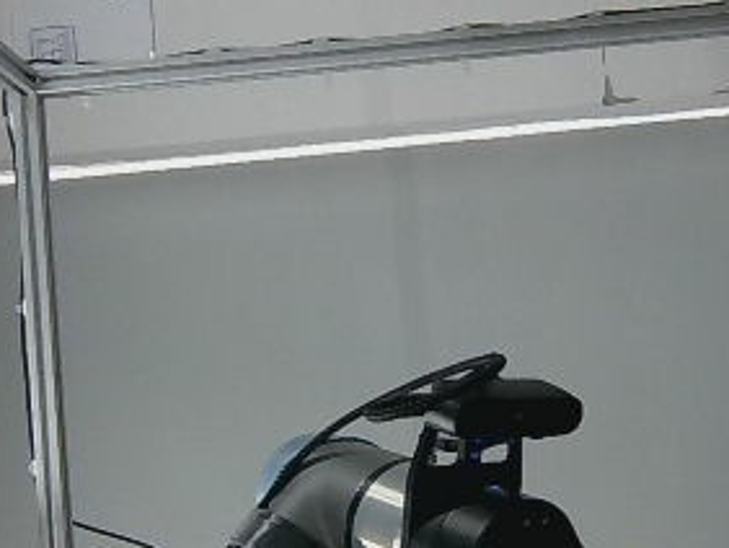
how far is the point at [329, 91] from the point at [518, 324] in real life
Round it. 0.7 m
Please determine how far apart the point at [324, 479] and the point at [308, 205] are. Round it. 2.1 m
How far does the point at [433, 42] lie from the point of view of this shot? Round it. 1.4 m
